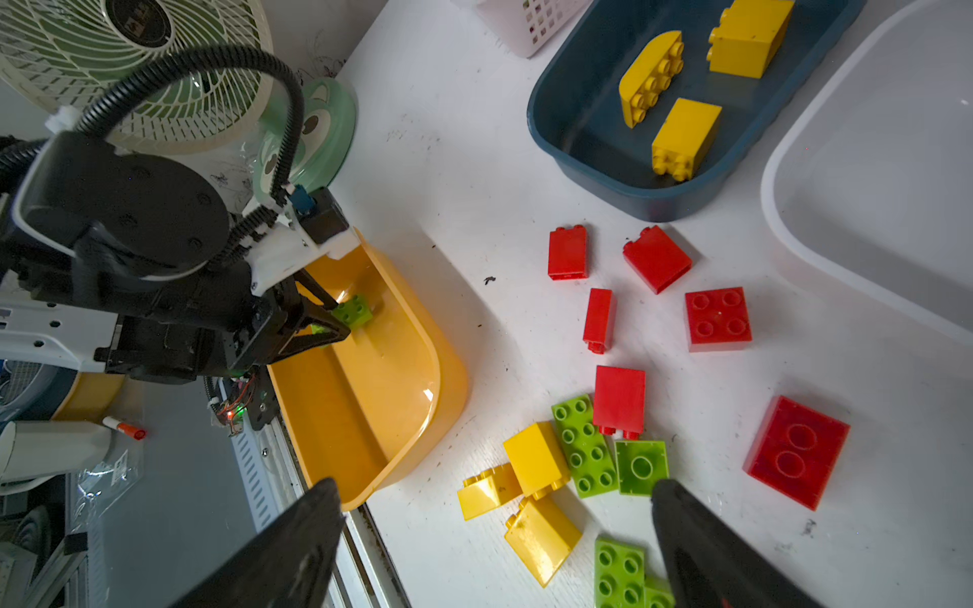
Suppose two copies of the red lego at x=798, y=442 slid sideways at the same speed in opposite directions. Which way, right or left, is the one that exits the photo first going?
Right.
After flipping this image so top swaps with bottom, is the white container at x=866, y=188 on the left or right?
Right.
